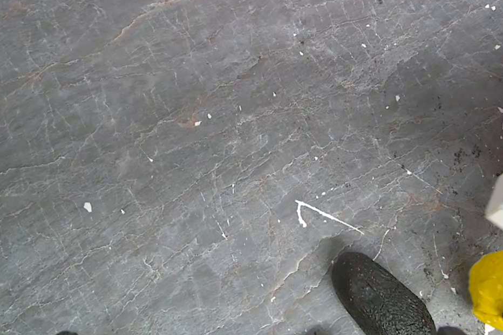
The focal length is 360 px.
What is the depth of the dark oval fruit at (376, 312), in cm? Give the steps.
Real size ≈ 4.8 cm
Edges: (362, 329), (402, 283)
Apparent size = √((402 − 362)² + (329 − 283)²) = 61 px
Distance from the camera = focal length × real size / apparent size = 360 × 4.8 / 61 = 28.3 cm
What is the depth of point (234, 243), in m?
0.34
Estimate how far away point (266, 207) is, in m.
0.35
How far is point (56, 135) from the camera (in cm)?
37.8
